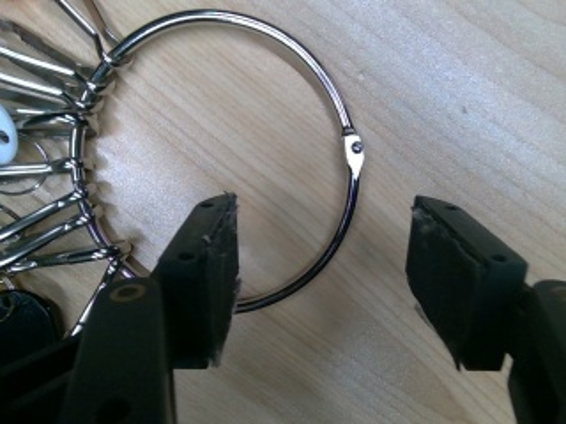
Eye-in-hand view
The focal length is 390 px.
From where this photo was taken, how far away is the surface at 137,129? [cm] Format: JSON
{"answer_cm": 11.7}
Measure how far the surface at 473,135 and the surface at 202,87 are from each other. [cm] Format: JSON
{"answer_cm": 8.3}
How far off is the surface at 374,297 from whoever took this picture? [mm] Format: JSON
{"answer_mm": 125}
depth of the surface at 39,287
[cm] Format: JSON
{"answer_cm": 12.5}
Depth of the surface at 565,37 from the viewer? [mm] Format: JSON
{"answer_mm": 110}
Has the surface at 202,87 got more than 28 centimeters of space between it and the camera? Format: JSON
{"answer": false}
